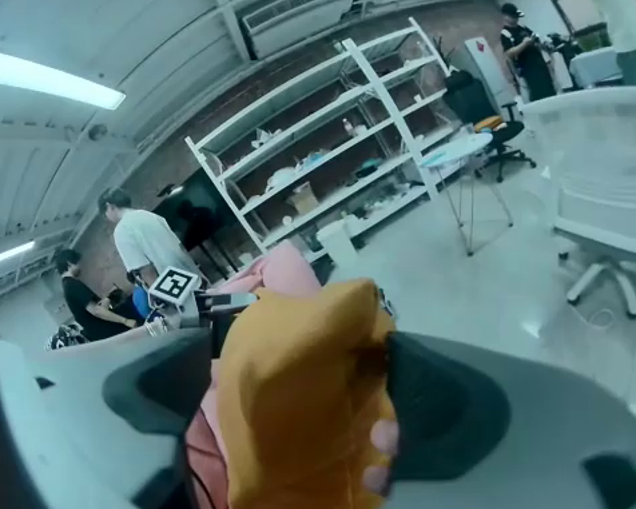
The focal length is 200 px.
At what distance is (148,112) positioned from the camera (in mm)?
1681

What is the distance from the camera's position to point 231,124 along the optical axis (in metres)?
1.632

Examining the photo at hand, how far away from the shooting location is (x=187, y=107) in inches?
72.22

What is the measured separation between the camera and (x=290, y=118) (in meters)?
2.150

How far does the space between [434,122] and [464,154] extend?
6.983 ft

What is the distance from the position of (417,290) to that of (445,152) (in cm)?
89.0

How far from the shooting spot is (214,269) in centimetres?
258.6

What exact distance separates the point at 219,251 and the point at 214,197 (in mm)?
806

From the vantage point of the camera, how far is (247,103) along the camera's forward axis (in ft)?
6.670

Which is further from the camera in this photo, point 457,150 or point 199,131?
point 199,131

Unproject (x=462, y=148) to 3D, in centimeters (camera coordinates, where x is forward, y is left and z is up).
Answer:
(95.5, -85.6, 58.3)

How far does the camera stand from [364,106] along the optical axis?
2182mm

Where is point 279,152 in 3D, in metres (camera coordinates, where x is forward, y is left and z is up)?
(2.286, 0.460, 1.264)

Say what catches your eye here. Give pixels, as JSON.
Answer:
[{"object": "bunched orange fabric", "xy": [295, 408]}]

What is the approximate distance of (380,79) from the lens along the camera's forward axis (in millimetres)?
1600

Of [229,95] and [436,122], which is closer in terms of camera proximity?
[229,95]

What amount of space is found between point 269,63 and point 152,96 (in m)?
1.529

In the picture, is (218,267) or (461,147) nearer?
(461,147)
